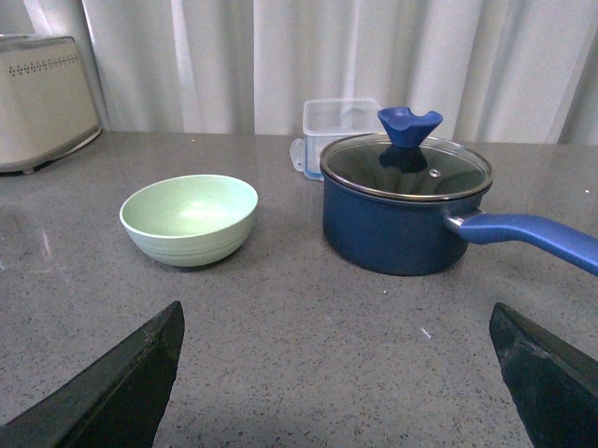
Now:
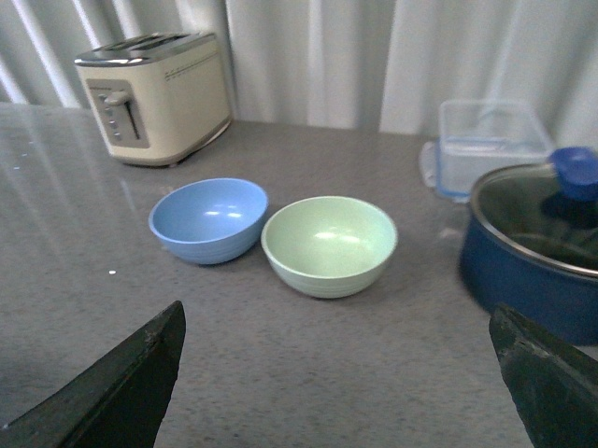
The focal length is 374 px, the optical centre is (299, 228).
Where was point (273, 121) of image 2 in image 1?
[148, 130]
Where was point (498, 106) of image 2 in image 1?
[353, 104]
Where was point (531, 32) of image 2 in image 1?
[370, 39]
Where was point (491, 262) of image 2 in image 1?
[342, 209]
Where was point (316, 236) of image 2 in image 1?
[184, 216]
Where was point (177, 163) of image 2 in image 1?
[33, 170]
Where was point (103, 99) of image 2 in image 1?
out of view
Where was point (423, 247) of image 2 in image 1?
[292, 219]
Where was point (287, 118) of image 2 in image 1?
[162, 126]
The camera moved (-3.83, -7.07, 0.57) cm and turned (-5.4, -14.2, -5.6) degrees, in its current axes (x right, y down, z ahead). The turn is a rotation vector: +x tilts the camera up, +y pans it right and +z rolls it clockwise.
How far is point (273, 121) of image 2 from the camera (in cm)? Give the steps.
In image 1: (148, 130)
Lens distortion: small
Corrected for the turn = (148, 130) rotated by (5.4, 14.2, 5.6) degrees = (256, 89)
Parallax in y = 89 - 121 = -32 px
Pixels from centre = 89 - 228 = -139 px
Depth = (focal length · move down - pixels from centre · move ahead) / parallax = (374 · (-7.07) - (-139) · 0.57) / (-32) = (-2644.18 - (-79.23)) / (-32) = -2564.95 / (-32) = 80.2 cm
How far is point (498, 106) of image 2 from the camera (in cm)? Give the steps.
In image 1: (353, 104)
Lens distortion: small
Corrected for the turn = (353, 104) rotated by (5.4, 14.2, 5.6) degrees = (473, 64)
Parallax in y = 64 - 106 = -42 px
Pixels from centre = 64 - 228 = -164 px
Depth = (focal length · move down - pixels from centre · move ahead) / parallax = (374 · (-7.07) - (-164) · 0.57) / (-42) = (-2644.18 - (-93.48)) / (-42) = -2550.7 / (-42) = 60.7 cm
